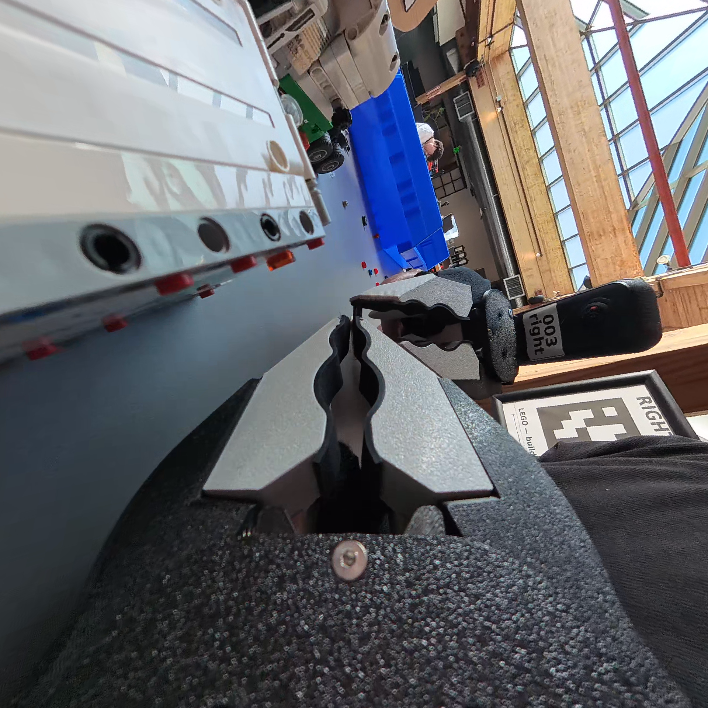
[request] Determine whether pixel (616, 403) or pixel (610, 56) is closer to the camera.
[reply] pixel (616, 403)
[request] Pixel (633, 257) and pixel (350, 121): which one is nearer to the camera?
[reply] Pixel (350, 121) is nearer.
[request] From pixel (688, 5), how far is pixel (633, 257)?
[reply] About 3.308 meters.
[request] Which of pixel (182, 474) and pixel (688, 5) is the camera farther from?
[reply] pixel (688, 5)
